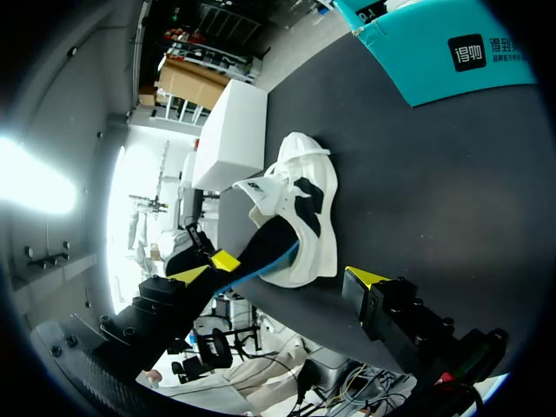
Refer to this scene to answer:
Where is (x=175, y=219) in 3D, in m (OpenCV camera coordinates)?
(-1.759, 0.244, 2.781)

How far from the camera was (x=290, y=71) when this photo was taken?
6.068 ft

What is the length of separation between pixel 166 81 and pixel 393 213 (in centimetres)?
379.3

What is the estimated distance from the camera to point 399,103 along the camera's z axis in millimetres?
212

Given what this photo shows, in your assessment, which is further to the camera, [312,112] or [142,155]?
[142,155]

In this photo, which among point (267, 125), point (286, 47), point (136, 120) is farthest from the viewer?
point (136, 120)

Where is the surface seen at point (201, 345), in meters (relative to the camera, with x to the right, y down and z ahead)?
(-0.797, 1.449, 1.362)

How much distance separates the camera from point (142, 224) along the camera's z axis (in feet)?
6.26

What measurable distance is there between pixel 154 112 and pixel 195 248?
5374mm

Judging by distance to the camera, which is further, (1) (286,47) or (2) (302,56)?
(1) (286,47)

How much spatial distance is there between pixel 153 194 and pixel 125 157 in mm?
1303

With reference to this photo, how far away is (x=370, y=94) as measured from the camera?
0.26 metres

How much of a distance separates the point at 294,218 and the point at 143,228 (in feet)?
8.01

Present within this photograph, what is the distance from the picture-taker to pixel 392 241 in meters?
0.22

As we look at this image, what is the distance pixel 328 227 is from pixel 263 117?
42.2 cm

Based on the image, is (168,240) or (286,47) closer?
(168,240)

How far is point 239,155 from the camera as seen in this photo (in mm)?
474

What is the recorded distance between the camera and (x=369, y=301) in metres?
0.07

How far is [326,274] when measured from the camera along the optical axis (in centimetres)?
28.2

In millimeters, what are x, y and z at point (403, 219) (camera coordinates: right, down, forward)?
(168, 19, 207)

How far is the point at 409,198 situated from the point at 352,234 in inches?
4.25

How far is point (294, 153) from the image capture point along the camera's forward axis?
0.992 ft

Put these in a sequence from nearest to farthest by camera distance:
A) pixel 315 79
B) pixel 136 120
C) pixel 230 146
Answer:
1. pixel 315 79
2. pixel 230 146
3. pixel 136 120
